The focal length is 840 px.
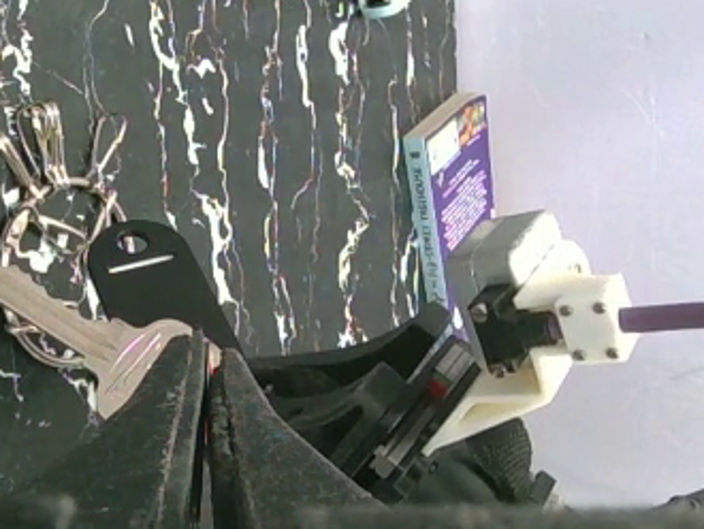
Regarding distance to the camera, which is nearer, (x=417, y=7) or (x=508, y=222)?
(x=508, y=222)

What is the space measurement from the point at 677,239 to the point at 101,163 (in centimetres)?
56.7

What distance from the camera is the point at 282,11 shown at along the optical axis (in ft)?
1.69

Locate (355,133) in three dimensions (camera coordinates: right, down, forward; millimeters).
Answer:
(1, -94, 610)

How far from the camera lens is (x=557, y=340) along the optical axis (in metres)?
0.25

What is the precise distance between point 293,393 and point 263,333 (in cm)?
15.9

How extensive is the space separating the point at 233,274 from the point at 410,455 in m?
0.22

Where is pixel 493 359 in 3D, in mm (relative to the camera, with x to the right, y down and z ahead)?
(42, 29, 263)

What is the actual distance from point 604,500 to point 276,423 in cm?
81.6

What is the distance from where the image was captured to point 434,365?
30.2 centimetres

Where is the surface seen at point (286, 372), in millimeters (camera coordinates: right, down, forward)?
(-28, 45, 350)

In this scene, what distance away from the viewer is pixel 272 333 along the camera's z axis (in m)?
0.52

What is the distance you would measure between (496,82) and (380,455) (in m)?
0.61

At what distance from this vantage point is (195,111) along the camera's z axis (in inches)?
17.16

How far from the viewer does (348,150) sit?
1.969 ft

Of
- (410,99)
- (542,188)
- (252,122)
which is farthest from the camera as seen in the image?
(542,188)

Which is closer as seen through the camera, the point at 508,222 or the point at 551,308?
the point at 551,308

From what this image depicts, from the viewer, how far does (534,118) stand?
0.81 meters

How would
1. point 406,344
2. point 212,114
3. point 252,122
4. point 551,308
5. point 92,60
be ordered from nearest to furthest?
point 551,308, point 406,344, point 92,60, point 212,114, point 252,122

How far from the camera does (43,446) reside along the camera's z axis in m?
0.35

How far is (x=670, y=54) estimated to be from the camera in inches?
29.69

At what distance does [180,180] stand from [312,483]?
358 mm

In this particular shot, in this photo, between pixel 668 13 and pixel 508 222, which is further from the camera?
pixel 668 13
